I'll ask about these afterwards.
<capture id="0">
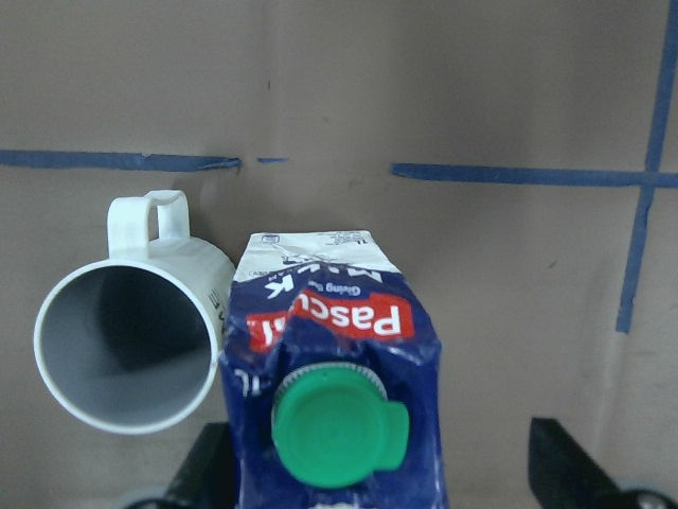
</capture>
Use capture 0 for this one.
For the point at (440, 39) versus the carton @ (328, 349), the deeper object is the point at (440, 39).
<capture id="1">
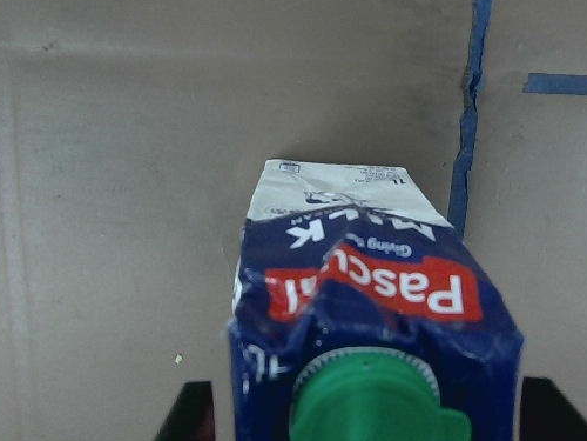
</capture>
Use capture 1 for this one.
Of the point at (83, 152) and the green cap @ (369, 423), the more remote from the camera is the point at (83, 152).
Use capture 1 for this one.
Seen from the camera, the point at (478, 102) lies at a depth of 275mm.
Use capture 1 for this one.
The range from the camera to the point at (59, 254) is 299mm.
